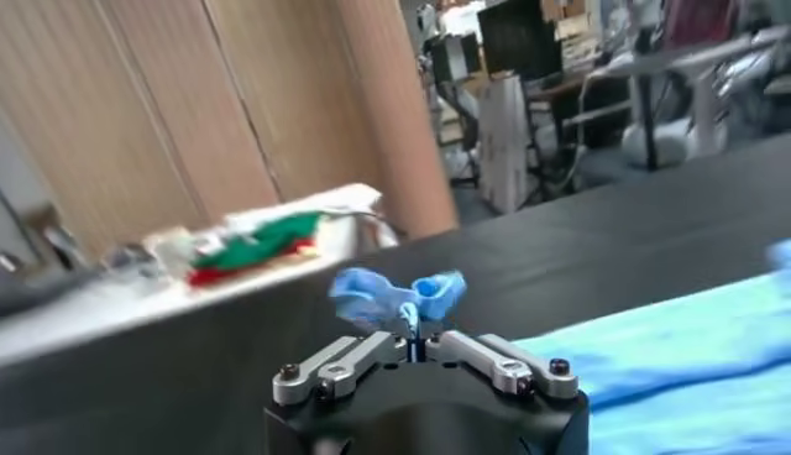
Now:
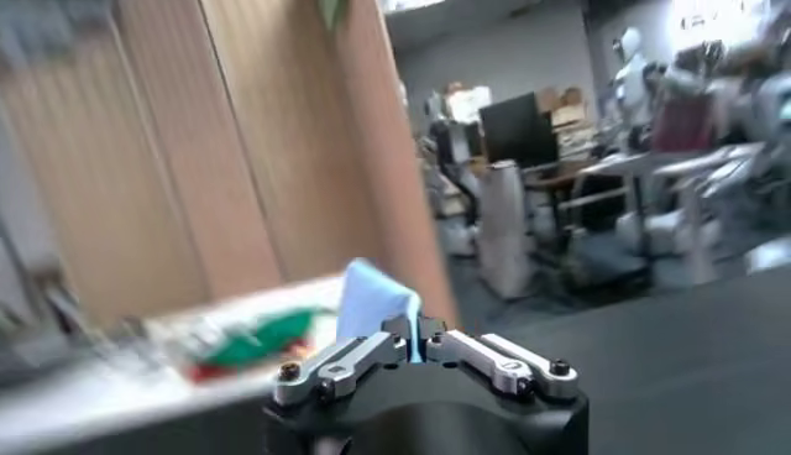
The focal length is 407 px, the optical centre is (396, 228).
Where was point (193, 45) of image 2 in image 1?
out of view
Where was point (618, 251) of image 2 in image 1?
[622, 164]
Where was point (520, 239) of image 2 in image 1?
[522, 152]
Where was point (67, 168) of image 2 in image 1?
[38, 97]
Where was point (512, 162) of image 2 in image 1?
[513, 71]
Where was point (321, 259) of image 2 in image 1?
[319, 181]
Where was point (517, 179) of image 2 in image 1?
[519, 89]
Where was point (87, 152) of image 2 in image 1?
[56, 79]
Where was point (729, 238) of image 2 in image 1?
[735, 145]
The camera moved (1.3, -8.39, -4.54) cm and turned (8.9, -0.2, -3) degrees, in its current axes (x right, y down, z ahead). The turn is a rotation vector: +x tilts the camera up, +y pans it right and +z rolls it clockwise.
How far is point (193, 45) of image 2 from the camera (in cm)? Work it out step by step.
Match in image 1: out of view, so can't triangulate
Estimated depth ≈ 160.6 cm
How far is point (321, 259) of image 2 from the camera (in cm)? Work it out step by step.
Match in image 1: (319, 181)
Lens distortion: small
Without the rotation = (319, 181) rotated by (-8.9, 0.2, 3) degrees = (322, 241)
Parallax in y = 241 - 259 = -18 px
Pixels from centre = 241 - 228 = 13 px
Depth = (focal length × move down - pixels from centre × move ahead) / parallax = (407 × (-8.39) - 13 × (-4.54)) / (-18) = (-3414.73 - (-59.02)) / (-18) = -3355.71 / (-18) = 186.4 cm
